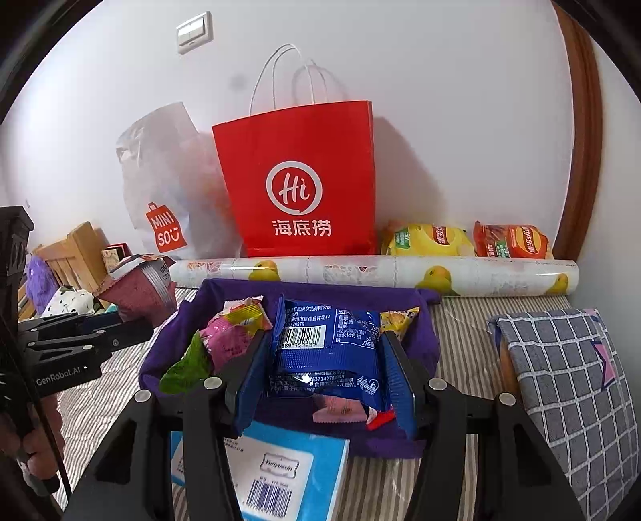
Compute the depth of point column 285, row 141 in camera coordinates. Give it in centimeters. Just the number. 29.4
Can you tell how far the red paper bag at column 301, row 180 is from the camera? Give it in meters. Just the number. 0.325
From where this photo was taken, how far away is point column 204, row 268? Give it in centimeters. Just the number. 38.1
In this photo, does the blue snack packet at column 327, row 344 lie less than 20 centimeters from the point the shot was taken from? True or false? true
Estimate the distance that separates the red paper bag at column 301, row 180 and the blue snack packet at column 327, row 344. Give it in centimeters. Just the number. 27.5
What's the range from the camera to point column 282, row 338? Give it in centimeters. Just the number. 10.9
